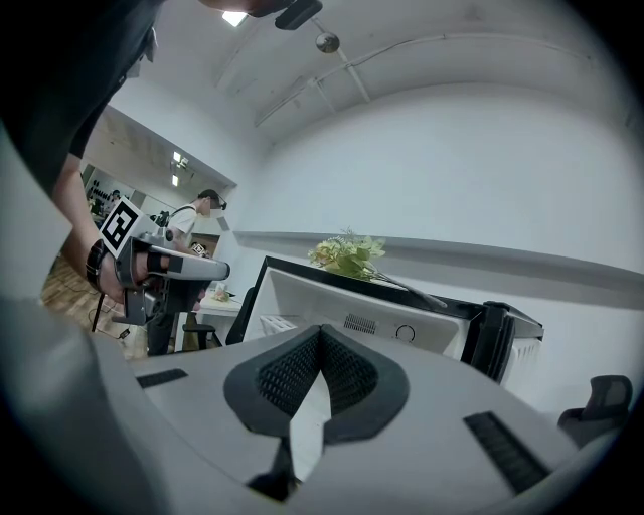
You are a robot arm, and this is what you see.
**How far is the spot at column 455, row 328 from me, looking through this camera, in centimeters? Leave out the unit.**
14.3

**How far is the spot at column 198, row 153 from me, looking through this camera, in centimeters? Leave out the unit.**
131.0

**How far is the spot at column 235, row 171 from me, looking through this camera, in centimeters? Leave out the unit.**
173.2

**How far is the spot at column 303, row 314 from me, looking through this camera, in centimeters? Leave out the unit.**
45.6

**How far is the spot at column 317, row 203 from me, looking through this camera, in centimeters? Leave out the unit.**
107.4

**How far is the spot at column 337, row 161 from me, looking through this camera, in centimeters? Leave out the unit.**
110.4

